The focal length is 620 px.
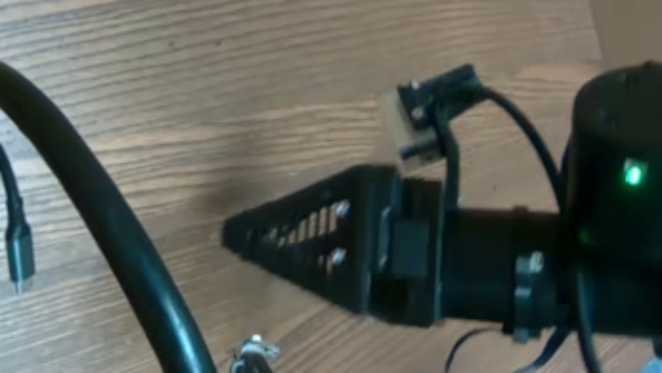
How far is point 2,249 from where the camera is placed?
0.341m

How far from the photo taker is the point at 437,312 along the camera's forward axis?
29.4cm

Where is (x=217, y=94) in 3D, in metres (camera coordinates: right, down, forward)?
(-0.087, -0.070, 0.466)

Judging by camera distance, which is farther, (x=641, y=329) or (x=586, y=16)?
(x=586, y=16)

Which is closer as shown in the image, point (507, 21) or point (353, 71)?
point (353, 71)

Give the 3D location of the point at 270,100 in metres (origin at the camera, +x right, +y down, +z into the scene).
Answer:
(-0.050, -0.070, 0.504)

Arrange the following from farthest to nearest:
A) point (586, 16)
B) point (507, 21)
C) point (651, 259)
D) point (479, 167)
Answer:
point (586, 16) → point (507, 21) → point (479, 167) → point (651, 259)

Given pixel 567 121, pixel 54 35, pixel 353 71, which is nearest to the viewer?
pixel 54 35

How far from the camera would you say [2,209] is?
343 millimetres

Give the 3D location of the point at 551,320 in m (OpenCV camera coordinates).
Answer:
(0.100, 0.062, 0.310)

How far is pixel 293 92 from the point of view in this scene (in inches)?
20.58

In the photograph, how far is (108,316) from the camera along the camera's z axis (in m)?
0.386

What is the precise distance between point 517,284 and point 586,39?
0.738 meters

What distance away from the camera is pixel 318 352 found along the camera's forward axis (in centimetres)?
51.4

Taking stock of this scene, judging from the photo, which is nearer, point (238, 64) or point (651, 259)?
point (651, 259)

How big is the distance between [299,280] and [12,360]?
186mm

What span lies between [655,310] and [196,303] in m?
0.272

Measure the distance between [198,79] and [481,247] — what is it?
9.73 inches

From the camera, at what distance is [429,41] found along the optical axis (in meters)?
0.672

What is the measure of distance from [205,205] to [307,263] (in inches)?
7.04

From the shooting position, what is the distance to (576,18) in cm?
93.0

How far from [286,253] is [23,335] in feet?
0.578

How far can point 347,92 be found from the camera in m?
0.570
